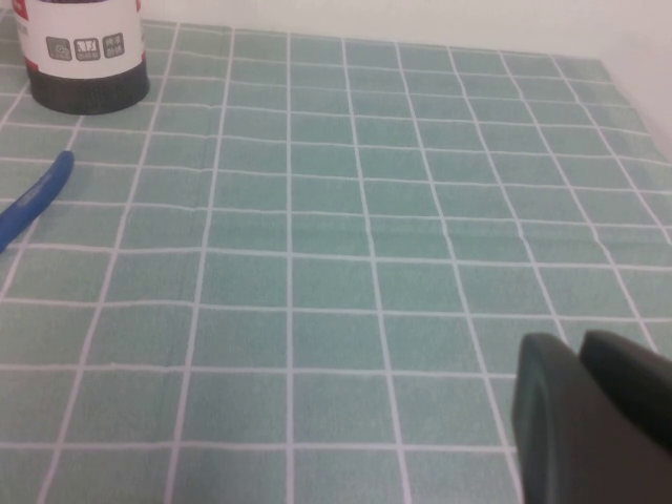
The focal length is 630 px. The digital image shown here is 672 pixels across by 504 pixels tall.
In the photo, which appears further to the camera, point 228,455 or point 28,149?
point 28,149

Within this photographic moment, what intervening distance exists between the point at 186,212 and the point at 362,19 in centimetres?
28.1

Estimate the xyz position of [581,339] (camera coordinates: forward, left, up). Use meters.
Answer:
(0.322, -0.129, -0.041)

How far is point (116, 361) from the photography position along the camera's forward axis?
0.28m

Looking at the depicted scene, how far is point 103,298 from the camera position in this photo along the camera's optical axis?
309mm

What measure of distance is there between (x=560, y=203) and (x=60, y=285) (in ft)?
1.00

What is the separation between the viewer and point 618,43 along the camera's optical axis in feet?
1.87

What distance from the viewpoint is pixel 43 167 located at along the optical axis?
376mm

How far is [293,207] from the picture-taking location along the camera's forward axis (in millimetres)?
378

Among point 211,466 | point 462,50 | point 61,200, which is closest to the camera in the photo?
point 211,466

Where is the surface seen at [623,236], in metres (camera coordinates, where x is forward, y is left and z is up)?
(0.394, -0.183, 0.014)

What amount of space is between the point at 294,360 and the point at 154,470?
0.08 m

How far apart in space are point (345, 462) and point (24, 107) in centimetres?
32.2

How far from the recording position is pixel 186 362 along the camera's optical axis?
11.27 inches

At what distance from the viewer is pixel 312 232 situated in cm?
36.2

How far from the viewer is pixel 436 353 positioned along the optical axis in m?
0.31

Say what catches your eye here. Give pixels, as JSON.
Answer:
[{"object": "mesh cup", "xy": [84, 53]}]

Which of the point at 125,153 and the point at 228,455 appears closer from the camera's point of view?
the point at 228,455
